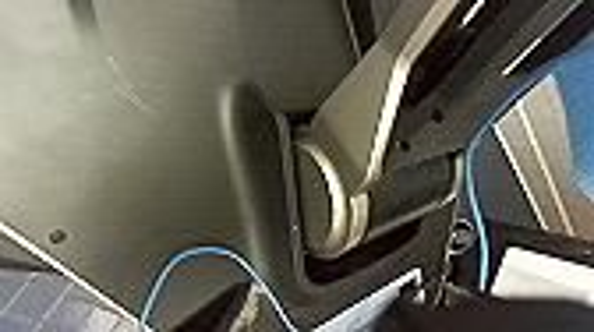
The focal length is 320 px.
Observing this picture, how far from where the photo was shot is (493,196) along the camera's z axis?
1.373 m

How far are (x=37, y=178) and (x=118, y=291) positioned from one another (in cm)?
9.9

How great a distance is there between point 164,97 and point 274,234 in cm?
15.5

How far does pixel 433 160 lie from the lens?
12.08 inches

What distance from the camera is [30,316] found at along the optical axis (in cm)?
46.8

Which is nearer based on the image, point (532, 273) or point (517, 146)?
point (532, 273)

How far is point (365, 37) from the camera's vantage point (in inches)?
16.51

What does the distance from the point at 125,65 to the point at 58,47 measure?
43 mm

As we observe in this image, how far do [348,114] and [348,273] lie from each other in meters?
0.186

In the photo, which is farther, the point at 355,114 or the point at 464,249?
the point at 464,249

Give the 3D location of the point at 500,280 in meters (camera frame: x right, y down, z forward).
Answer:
(0.572, 0.293, 0.869)

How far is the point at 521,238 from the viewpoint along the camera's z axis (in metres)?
0.898

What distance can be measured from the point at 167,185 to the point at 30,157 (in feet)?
0.301

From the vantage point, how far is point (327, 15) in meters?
0.408

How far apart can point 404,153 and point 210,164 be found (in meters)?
0.163

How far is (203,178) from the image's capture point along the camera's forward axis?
0.917 ft

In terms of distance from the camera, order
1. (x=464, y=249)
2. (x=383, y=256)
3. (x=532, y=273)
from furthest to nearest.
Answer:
(x=464, y=249)
(x=532, y=273)
(x=383, y=256)

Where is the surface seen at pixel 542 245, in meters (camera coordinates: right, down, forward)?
(0.678, 0.193, 0.856)

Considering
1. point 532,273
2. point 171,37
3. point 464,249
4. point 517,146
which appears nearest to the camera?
point 171,37

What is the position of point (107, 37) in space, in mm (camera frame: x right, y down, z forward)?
(-142, -106, 243)

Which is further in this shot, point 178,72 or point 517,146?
point 517,146

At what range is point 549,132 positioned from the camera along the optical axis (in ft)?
3.929

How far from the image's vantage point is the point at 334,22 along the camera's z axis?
0.414 meters
